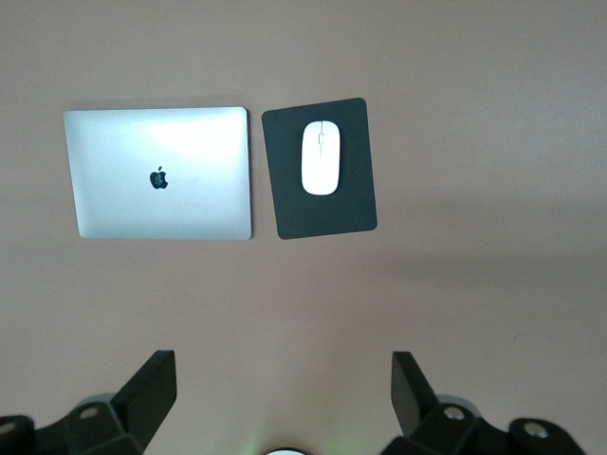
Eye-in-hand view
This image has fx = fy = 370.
Is the list [the silver laptop, the mouse] already sorted by image x from largest to smallest, with x growing rightward? no
From the camera's angle, does the mouse head right if it's pushed at the silver laptop? no
If the silver laptop were used as a stand-in for the size of the mouse, would that underestimate or overestimate the size of the mouse? overestimate
